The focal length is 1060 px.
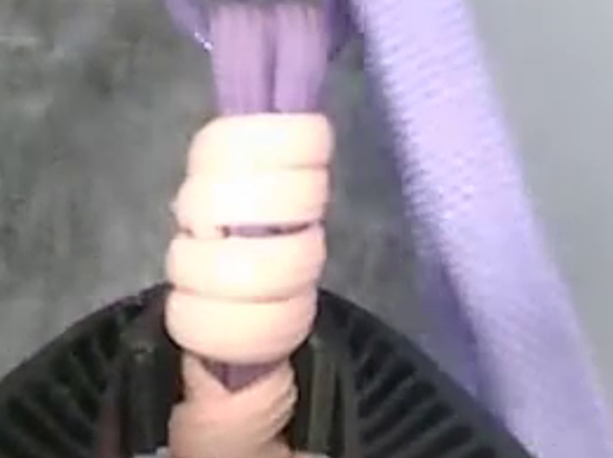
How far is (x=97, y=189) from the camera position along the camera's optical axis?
0.147 metres

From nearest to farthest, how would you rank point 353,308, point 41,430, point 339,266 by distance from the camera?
point 41,430
point 353,308
point 339,266

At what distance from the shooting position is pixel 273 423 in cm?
12.1

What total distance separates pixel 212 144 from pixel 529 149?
5.0 cm

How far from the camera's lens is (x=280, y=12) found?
0.119 meters

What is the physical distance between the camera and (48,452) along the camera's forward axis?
0.330ft

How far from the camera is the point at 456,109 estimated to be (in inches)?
5.02

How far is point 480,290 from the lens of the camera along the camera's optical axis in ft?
0.427

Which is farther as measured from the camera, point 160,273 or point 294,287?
point 160,273

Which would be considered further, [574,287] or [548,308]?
[574,287]

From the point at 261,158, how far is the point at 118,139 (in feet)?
0.121

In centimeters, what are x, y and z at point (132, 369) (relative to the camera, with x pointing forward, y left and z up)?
(11.6, 1.9, -1.5)

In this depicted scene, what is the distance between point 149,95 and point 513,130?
0.164 feet

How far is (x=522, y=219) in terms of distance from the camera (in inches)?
5.11

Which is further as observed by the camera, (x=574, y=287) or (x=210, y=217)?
(x=574, y=287)

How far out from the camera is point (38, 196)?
148 millimetres

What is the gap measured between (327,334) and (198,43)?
45 mm

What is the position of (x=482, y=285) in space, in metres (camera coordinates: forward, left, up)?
(0.130, -0.022, -0.007)

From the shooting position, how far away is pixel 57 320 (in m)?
0.154

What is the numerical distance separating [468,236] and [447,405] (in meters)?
0.026

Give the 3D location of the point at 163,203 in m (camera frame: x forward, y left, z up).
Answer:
(0.148, 0.020, 0.004)

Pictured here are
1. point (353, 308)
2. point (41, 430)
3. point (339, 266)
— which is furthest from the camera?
point (339, 266)

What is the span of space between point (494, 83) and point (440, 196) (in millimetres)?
23
